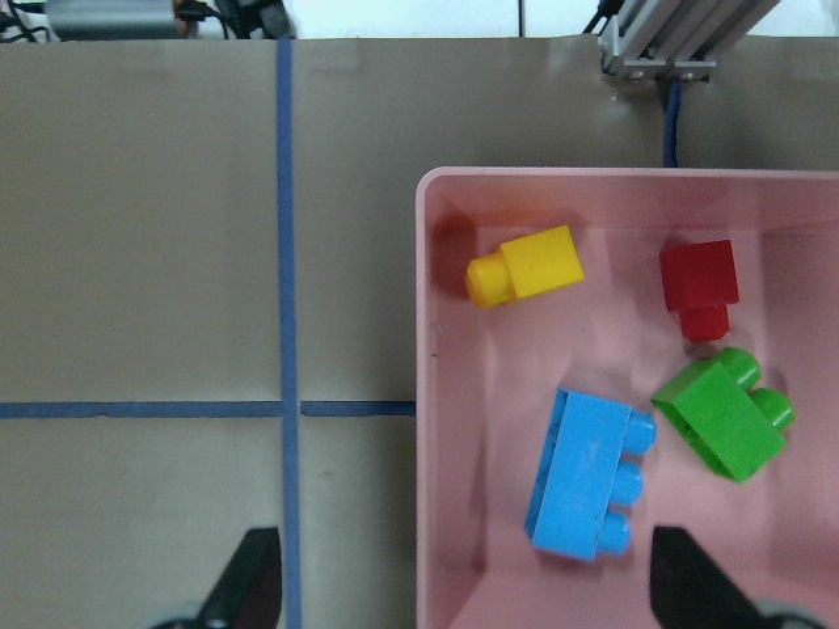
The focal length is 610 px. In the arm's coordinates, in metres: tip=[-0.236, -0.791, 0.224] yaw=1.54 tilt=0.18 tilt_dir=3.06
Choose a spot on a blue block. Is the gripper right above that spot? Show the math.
Blue block: at (584, 475)
Spot straight below the gripper: (443, 430)
Error right in the picture ≈ 0.081 m
Error up in the picture ≈ -0.024 m
Picture right, in the arm's axes = (cos(yaw), sin(yaw)) = (cos(1.54), sin(1.54)) = (0.031, 1.000)
Picture up, in the arm's axes = (-sin(yaw), cos(yaw)) = (-1.000, 0.031)
Move = error right * picture right + error up * picture up = 0.081 * (0.031, 1.000) + (-0.024) * (-1.000, 0.031) = (0.027, 0.080) m
Goal = tip + move = (-0.236, -0.791) + (0.027, 0.080) = (-0.209, -0.711) m
Length of the move = sqrt(0.027^2 + 0.080^2) = 0.084 m
Lined up (within 0.02 m)? 0.084 >= 0.02, so no
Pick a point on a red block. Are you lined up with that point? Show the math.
Red block: at (698, 271)
Spot straight below the gripper: (443, 430)
Error right in the picture ≈ 0.152 m
Error up in the picture ≈ 0.094 m
Picture right, in the arm's axes = (cos(yaw), sin(yaw)) = (cos(1.54), sin(1.54)) = (0.031, 1.000)
Picture up, in the arm's axes = (-sin(yaw), cos(yaw)) = (-1.000, 0.031)
Move = error right * picture right + error up * picture up = 0.152 * (0.031, 1.000) + 0.094 * (-1.000, 0.031) = (-0.089, 0.155) m
Goal = tip + move = (-0.236, -0.791) + (-0.089, 0.155) = (-0.325, -0.636) m
Length of the move = sqrt((-0.089)^2 + 0.155^2) = 0.179 m
Lined up (within 0.02 m)? 0.179 >= 0.02, so no
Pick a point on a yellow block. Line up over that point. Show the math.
Yellow block: at (538, 262)
Spot straight below the gripper: (443, 430)
Error right in the picture ≈ 0.055 m
Error up in the picture ≈ 0.100 m
Picture right, in the arm's axes = (cos(yaw), sin(yaw)) = (cos(1.54), sin(1.54)) = (0.031, 1.000)
Picture up, in the arm's axes = (-sin(yaw), cos(yaw)) = (-1.000, 0.031)
Move = error right * picture right + error up * picture up = 0.055 * (0.031, 1.000) + 0.100 * (-1.000, 0.031) = (-0.098, 0.058) m
Goal = tip + move = (-0.236, -0.791) + (-0.098, 0.058) = (-0.334, -0.733) m
Length of the move = sqrt((-0.098)^2 + 0.058^2) = 0.114 m
Already lined up (within 0.02 m)? 0.114 >= 0.02, so no
